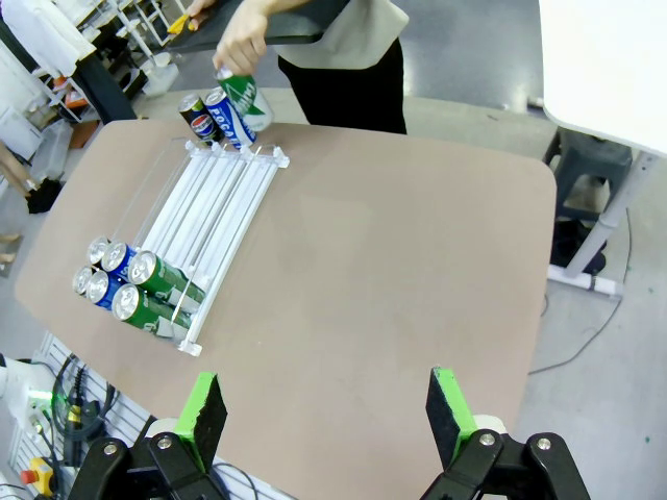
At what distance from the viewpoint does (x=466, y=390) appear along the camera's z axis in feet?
1.45

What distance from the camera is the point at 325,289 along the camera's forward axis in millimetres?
549

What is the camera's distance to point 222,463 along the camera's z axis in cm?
60.9

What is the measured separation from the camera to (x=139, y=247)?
2.263ft

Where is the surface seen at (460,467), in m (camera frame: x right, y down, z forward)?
(0.032, 0.053, 0.083)

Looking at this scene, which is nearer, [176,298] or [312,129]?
[176,298]

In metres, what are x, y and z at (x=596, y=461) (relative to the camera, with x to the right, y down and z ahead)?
(0.953, 0.737, 0.996)

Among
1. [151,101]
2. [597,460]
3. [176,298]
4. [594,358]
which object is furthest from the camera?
[151,101]

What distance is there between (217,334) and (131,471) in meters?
0.50

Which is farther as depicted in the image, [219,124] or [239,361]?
[219,124]

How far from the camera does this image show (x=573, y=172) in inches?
44.86

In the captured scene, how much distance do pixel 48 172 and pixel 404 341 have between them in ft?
10.47

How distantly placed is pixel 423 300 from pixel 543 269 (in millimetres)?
180

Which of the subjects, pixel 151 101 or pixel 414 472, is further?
pixel 151 101

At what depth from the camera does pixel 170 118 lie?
2.35 m

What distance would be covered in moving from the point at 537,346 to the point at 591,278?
348mm

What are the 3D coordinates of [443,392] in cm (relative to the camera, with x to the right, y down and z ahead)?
(3.7, 4.6, 12.1)

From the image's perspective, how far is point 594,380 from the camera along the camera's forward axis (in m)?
1.13

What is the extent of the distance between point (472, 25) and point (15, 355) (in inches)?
150.85

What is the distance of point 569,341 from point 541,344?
0.12 meters

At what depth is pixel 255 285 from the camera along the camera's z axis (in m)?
0.58

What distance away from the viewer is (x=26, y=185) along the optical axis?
231.5cm

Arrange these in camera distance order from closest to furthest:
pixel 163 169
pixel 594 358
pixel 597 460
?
pixel 163 169 < pixel 597 460 < pixel 594 358
